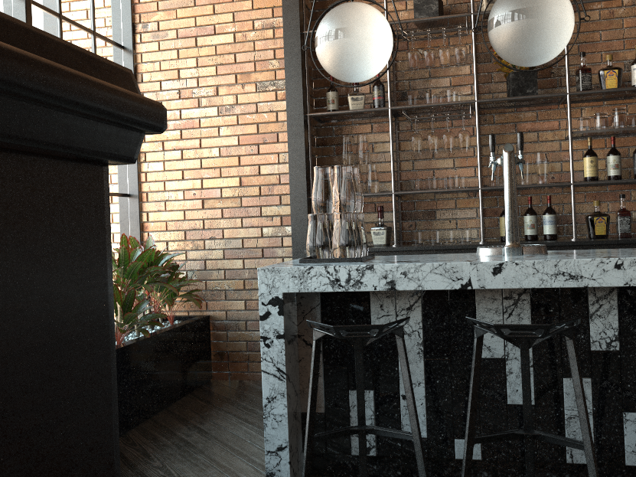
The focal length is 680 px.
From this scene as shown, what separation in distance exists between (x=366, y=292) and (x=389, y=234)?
193cm

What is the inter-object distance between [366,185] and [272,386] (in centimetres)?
227

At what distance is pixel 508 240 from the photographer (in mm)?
2814

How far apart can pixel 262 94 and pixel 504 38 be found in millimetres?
2292

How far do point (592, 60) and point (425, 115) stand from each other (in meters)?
1.17

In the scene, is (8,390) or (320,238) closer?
(8,390)

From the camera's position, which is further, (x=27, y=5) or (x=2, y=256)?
(x=27, y=5)

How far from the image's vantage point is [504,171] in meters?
2.82

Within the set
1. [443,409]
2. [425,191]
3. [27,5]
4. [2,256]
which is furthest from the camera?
[425,191]

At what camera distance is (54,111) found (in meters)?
0.32

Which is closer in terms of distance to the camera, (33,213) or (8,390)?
(8,390)

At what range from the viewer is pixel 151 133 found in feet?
1.38

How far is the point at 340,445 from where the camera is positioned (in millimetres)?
2851

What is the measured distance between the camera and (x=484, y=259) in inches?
105

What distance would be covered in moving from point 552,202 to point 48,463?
4.68 m

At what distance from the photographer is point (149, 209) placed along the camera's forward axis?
16.0ft

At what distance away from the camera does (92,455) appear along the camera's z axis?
380 mm

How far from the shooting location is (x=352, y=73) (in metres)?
2.86

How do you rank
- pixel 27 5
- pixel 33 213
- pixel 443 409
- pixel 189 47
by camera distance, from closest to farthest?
1. pixel 33 213
2. pixel 443 409
3. pixel 27 5
4. pixel 189 47

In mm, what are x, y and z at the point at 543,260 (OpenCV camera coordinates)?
(813, 79, 2460)

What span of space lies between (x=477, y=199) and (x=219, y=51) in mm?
2093

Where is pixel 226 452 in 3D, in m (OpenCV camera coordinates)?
(-0.44, 1.01, 3.23)

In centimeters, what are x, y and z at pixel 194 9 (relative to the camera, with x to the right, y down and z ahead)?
(-88, -163, 477)
